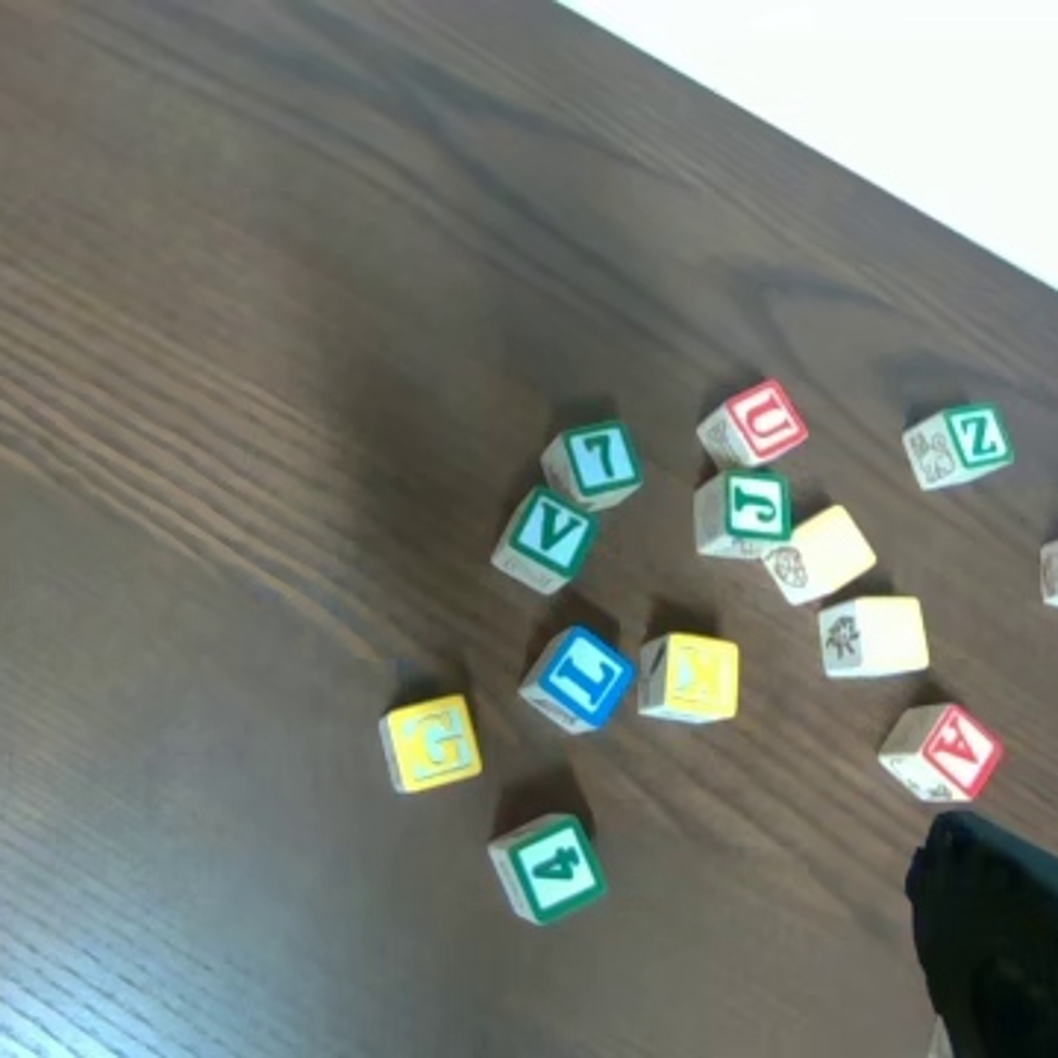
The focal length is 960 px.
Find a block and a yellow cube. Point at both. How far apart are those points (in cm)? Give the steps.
Block: at (545, 862), depth ~ 35.0 cm
Yellow cube: at (427, 736), depth ~ 35.4 cm
Gap across the image ~ 6.3 cm
Depth gap = 35.4 - 35.0 = 0.4 cm
Total distance = sqrt(gap across the image**2 + depth gap**2) = sqrt(6.3**2 + 0.4**2) = 6.3 cm
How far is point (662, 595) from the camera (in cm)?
41.8
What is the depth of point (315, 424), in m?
0.411
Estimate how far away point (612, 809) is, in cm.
38.9
